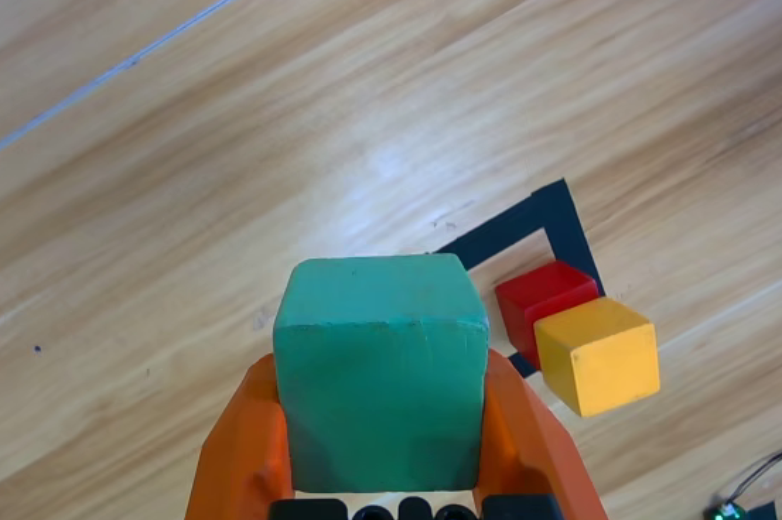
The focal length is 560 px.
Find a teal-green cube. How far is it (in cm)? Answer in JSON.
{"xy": [379, 335], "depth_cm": 11.1}
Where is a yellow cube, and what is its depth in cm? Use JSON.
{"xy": [596, 345], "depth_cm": 24.9}
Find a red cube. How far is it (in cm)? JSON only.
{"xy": [556, 286], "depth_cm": 29.0}
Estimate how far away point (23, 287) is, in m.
0.286
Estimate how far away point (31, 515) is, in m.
0.337
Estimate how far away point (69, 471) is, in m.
0.329
